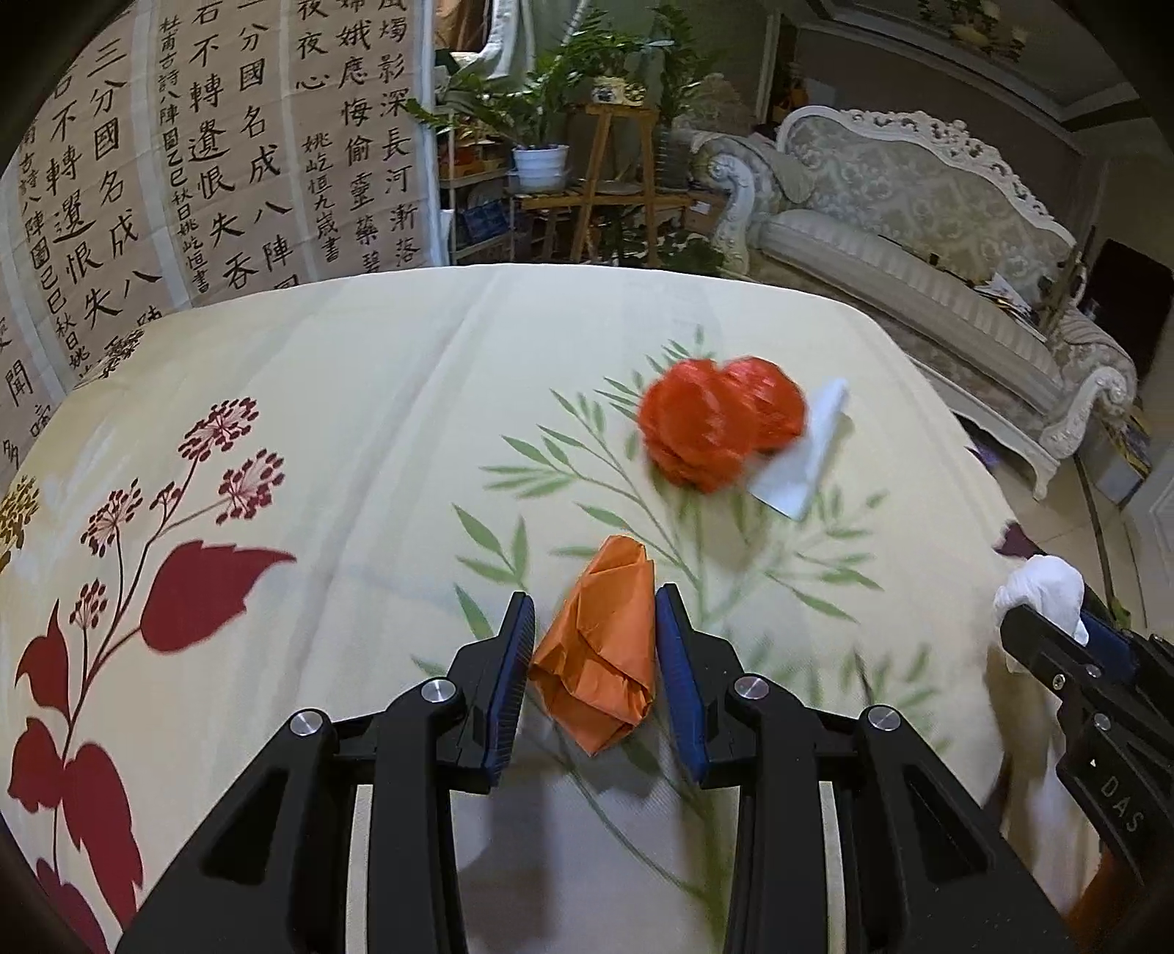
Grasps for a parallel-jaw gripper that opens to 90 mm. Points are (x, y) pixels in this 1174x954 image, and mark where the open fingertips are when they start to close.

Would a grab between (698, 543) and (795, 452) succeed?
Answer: No

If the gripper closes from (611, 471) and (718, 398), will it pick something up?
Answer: Yes

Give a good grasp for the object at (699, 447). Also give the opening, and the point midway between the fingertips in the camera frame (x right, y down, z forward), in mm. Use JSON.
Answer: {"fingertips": [[640, 379], [765, 532]], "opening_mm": 89, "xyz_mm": [39, -18, 167]}

